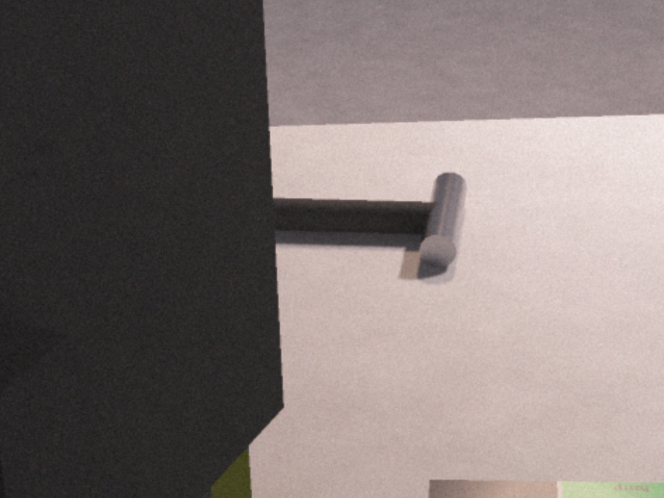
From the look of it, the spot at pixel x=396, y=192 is 1.58 m from the camera.
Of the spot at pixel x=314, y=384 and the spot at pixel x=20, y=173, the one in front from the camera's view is the spot at pixel x=20, y=173.
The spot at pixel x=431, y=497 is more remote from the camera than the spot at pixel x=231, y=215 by 0.17 m.
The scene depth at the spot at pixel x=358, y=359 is 1.34 m.
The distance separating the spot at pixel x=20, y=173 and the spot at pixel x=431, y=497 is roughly 0.43 m.
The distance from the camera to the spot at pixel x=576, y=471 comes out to 1.21 m.
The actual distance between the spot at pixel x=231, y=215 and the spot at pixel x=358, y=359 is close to 0.38 m.
